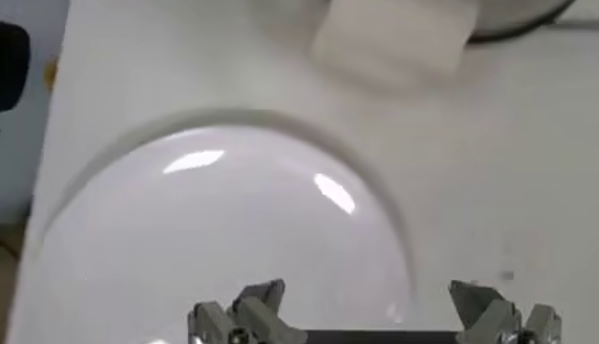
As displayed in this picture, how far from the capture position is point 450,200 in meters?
0.432

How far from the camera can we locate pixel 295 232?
1.325 ft

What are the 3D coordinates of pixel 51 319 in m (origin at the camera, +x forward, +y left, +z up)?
(0.364, 0.194, -0.116)

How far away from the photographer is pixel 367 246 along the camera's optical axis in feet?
1.322

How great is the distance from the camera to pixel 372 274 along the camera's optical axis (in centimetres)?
40.1

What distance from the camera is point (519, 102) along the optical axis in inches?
18.05

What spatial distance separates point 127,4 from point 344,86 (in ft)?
0.698

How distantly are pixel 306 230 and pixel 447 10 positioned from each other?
22.9 cm

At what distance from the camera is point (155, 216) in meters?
0.390

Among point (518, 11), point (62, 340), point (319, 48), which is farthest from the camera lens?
point (62, 340)

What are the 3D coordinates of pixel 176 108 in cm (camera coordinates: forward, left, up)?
(41.8, 11.0, 5.7)

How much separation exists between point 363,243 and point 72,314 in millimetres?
247

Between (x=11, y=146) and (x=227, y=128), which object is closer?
(x=227, y=128)

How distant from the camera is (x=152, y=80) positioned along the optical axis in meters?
0.419

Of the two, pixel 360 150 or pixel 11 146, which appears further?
pixel 11 146

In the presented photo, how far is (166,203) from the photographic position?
391mm

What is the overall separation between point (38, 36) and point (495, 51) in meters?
0.863

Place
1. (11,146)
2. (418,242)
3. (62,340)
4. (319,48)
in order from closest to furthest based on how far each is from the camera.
(319,48), (62,340), (418,242), (11,146)

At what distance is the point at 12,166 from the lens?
89.9cm

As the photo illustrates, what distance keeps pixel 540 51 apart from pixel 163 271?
1.480ft

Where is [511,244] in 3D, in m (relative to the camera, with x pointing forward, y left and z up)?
(0.432, -0.219, -0.075)

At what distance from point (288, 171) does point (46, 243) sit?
19.9 centimetres

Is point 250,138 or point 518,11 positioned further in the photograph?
point 250,138
